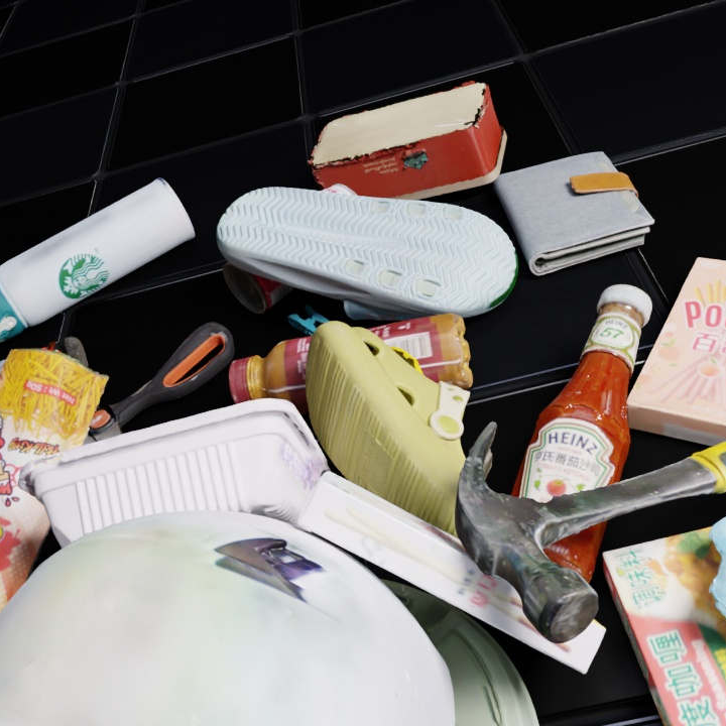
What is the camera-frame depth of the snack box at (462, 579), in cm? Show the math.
Edge pixels: (309, 498), (598, 649)
True size across the line of sight ≈ 17.0 cm
Apparent size = sqrt((598 - 309)^2 + (649 - 498)^2) = 326 px
Focal length ≈ 930 px
Depth = focal length * true size / apparent size = 930 * 17.0 / 326 = 48.5 cm
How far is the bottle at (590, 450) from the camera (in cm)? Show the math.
Edge pixels: (626, 284), (547, 556)
True size across the line of sight ≈ 17.4 cm
Apparent size = sqrt((626 - 547)^2 + (556 - 284)^2) = 283 px
Depth = focal length * true size / apparent size = 930 * 17.4 / 283 = 57.2 cm
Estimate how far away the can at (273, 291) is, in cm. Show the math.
Edge pixels: (229, 289), (356, 194)
True size across the line of sight ≈ 14.0 cm
Apparent size = sqrt((356 - 229)^2 + (289 - 194)^2) = 159 px
Depth = focal length * true size / apparent size = 930 * 14.0 / 159 = 81.9 cm
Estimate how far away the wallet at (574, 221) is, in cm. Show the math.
Edge pixels: (511, 227), (635, 190)
True size across the line of sight ≈ 10.8 cm
Apparent size = sqrt((635 - 511)^2 + (227 - 190)^2) = 129 px
Depth = focal length * true size / apparent size = 930 * 10.8 / 129 = 77.9 cm
